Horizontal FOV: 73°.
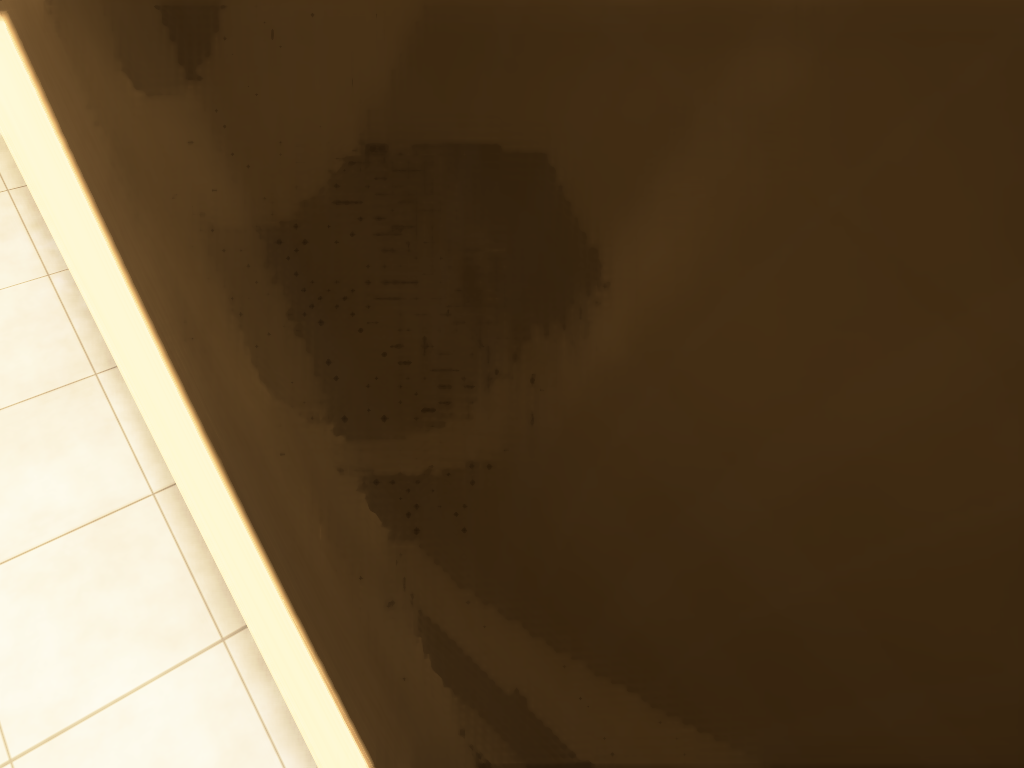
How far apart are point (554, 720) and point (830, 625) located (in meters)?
0.134

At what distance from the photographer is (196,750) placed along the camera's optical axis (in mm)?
1016

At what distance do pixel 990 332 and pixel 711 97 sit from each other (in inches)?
1.38

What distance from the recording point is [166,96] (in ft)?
0.944

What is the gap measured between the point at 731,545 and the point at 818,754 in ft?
0.116

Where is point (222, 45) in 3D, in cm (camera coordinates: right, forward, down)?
(-8.3, 20.0, -9.7)

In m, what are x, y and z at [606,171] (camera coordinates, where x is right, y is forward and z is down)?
(0.012, 0.090, -0.028)

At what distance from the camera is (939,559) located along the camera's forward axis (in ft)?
0.240

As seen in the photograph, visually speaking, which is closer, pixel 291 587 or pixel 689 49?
pixel 689 49

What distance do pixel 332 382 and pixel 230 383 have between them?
28.4 cm

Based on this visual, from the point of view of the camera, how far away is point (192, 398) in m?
0.888

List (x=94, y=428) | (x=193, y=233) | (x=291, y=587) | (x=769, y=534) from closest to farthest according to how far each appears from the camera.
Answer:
(x=769, y=534) → (x=193, y=233) → (x=291, y=587) → (x=94, y=428)

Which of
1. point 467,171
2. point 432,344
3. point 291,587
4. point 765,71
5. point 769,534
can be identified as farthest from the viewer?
point 291,587

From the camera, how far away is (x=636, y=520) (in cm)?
12.0

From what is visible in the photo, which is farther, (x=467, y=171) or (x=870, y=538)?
(x=467, y=171)

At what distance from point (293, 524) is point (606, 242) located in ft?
1.638

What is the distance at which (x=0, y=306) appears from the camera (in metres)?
1.409

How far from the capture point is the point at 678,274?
0.087m

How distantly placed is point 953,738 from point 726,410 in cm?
4.6

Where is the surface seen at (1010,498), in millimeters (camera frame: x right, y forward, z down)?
(46, 64, 11)

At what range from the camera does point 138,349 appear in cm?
3.0

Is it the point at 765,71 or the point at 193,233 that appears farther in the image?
the point at 193,233

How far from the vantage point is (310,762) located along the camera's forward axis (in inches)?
40.51
